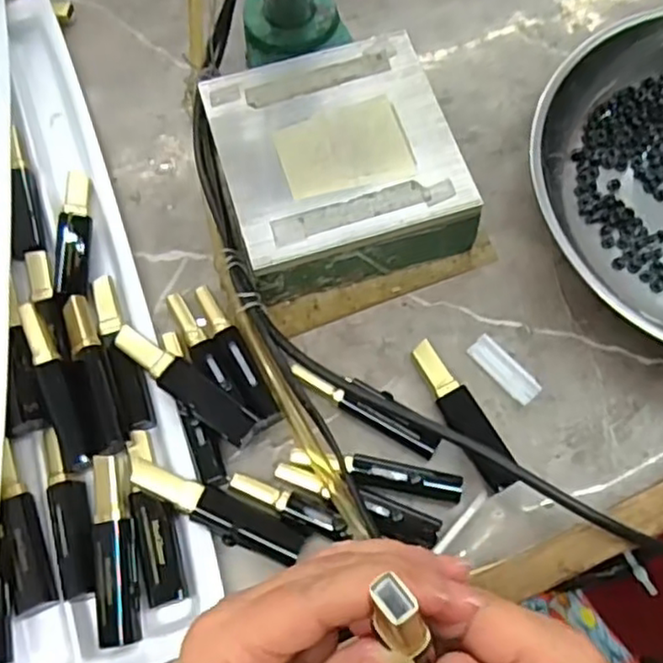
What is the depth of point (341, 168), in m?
0.354
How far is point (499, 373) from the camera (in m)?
0.354
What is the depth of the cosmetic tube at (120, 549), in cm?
30.8
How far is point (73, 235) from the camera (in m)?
0.372
